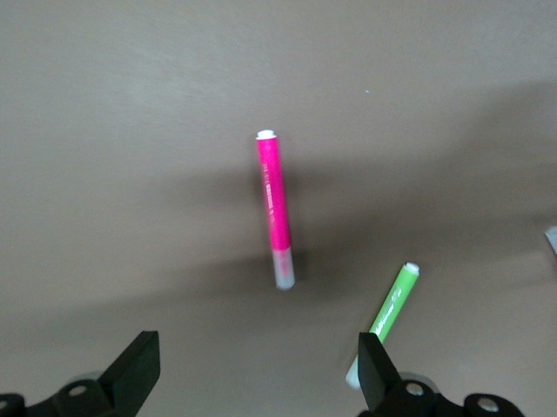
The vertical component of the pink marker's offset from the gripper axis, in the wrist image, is 5.6 cm up.
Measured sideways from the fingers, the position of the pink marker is 0.5 cm right.
